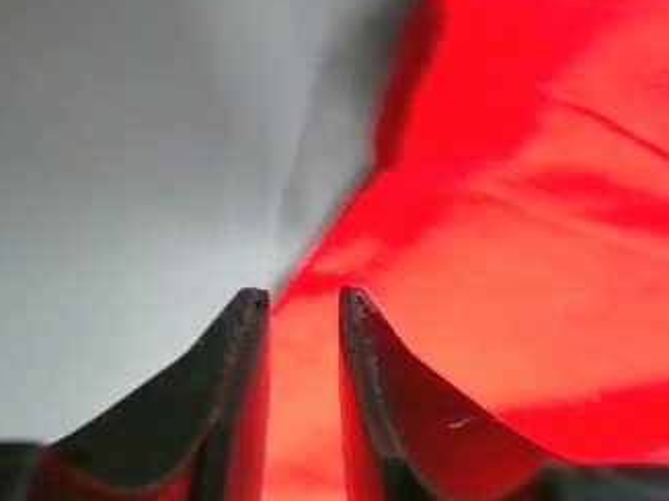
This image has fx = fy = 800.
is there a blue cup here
no
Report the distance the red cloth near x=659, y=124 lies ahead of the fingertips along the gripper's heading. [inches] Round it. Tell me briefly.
Roughly 1 inch ahead of the tips.
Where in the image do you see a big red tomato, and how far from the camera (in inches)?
I can't spot any big red tomato.
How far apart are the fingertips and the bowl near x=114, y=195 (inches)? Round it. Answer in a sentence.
I can't see the bowl here.
